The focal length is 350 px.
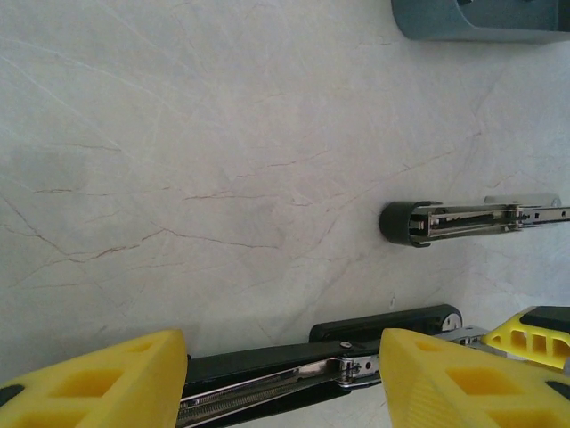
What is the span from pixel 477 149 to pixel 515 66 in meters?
0.095

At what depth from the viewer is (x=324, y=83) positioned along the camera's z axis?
190mm

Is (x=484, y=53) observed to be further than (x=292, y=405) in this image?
Yes

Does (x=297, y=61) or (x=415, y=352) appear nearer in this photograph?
(x=415, y=352)

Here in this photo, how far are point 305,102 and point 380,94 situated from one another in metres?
0.060

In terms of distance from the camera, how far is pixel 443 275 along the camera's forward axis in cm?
27.0

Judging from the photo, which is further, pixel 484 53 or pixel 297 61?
pixel 484 53

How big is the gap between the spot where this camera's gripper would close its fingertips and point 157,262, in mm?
78

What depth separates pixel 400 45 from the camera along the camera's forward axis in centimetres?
22.2

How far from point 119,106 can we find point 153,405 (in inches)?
4.31

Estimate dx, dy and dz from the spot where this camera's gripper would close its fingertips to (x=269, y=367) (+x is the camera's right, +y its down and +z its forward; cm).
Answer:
(-0.5, 3.2, 6.1)

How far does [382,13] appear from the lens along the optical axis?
21.0cm

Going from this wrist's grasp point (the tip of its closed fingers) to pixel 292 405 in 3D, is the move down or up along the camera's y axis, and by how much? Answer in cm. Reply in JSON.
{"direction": "down", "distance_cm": 5.4}

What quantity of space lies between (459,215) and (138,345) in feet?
0.704

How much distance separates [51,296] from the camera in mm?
128

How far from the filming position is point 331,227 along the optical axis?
202mm

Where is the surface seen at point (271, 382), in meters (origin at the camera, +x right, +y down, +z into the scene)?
(-0.004, 0.074, 0.155)

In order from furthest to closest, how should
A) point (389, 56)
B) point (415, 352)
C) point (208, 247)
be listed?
point (389, 56)
point (208, 247)
point (415, 352)

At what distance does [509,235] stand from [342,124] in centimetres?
23.4

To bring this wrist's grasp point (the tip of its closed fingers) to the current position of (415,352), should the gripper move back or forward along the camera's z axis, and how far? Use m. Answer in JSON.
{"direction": "back", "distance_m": 0.019}

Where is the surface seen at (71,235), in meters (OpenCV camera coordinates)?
(-0.078, 0.008, 0.130)

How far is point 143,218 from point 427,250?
7.92 inches

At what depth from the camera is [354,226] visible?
0.695 ft

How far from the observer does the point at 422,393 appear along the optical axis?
0.067 metres

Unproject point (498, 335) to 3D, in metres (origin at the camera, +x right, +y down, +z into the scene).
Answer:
(0.138, 0.076, 0.219)

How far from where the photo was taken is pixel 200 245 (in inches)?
6.24

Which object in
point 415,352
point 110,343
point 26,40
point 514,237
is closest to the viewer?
point 415,352
